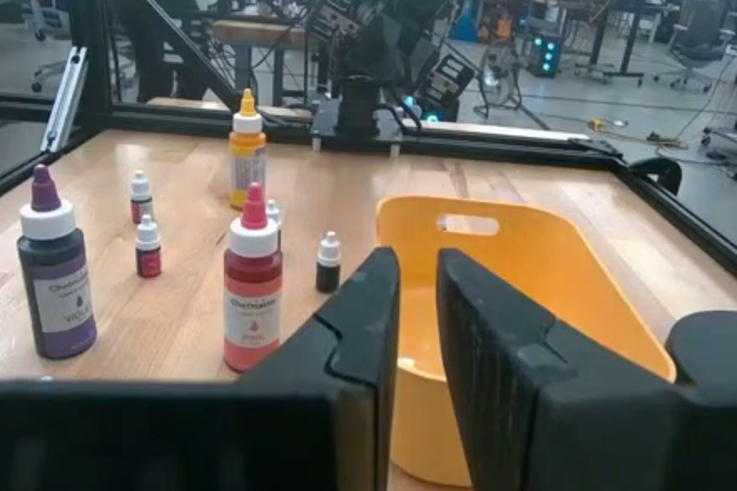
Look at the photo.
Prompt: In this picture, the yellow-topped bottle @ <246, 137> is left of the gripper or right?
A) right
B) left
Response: B)

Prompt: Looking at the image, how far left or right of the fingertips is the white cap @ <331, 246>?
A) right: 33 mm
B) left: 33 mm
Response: B)

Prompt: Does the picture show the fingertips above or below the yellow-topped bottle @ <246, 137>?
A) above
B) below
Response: B)

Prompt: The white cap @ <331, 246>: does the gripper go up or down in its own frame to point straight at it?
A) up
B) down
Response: B)

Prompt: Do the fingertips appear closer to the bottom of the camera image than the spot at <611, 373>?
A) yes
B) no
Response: B)

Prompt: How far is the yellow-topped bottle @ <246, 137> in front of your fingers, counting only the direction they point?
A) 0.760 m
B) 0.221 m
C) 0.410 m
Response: C)

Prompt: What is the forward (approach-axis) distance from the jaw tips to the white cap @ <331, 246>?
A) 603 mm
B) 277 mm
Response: B)

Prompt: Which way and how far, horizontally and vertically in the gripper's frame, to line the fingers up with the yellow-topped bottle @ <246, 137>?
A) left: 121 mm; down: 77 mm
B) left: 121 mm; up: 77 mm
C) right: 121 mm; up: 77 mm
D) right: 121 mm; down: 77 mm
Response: A)

